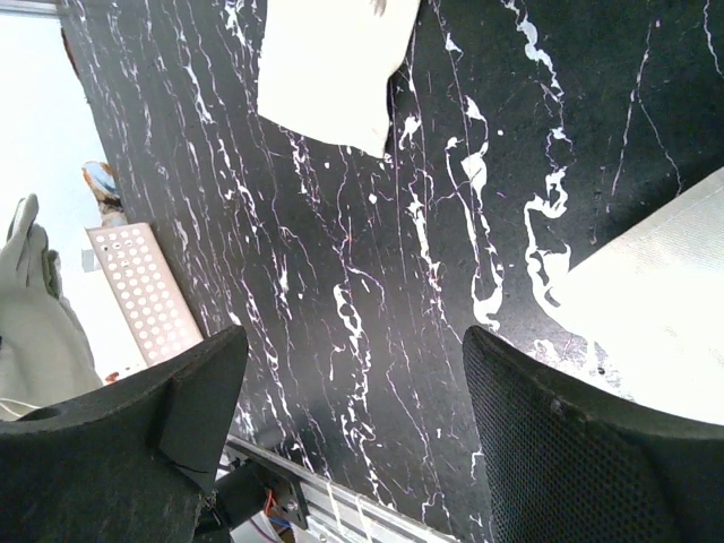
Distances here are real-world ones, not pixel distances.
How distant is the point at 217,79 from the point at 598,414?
0.41m

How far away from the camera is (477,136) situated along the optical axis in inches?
8.66

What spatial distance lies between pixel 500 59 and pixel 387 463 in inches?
12.01

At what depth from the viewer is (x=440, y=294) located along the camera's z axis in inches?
10.56

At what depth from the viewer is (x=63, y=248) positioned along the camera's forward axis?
0.73 meters

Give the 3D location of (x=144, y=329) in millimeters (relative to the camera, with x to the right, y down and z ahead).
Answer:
(-283, 69, 572)

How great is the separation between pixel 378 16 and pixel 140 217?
1.861 ft

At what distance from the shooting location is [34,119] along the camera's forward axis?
2.367 feet

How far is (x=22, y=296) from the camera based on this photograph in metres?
0.46

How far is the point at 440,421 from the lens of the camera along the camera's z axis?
11.85 inches

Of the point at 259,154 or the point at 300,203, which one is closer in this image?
the point at 300,203

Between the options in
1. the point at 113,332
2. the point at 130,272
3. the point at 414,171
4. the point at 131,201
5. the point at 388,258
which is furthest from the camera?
the point at 113,332

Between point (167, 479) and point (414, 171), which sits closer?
point (167, 479)

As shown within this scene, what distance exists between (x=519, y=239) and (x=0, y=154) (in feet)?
2.68

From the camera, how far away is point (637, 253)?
155 millimetres

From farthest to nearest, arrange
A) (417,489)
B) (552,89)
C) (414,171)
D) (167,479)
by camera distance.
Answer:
1. (417,489)
2. (414,171)
3. (552,89)
4. (167,479)

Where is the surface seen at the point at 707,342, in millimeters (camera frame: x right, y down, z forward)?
(119, 23, 151)

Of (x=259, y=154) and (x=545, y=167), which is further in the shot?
(x=259, y=154)

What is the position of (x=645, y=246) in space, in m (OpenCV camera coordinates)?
(0.099, -0.011, 0.154)

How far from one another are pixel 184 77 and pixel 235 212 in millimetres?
143

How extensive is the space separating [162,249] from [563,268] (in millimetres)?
578

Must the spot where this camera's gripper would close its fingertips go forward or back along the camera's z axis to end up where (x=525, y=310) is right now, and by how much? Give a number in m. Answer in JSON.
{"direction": "forward", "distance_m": 0.079}

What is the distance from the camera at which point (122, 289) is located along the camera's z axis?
581 millimetres

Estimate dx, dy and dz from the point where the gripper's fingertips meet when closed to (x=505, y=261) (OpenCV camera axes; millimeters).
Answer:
(76, -27, 80)

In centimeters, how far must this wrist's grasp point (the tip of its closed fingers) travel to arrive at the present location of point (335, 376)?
24.6

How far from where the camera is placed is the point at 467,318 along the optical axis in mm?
258

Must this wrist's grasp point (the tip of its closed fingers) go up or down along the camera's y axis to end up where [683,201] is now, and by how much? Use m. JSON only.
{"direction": "up", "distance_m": 0.044}
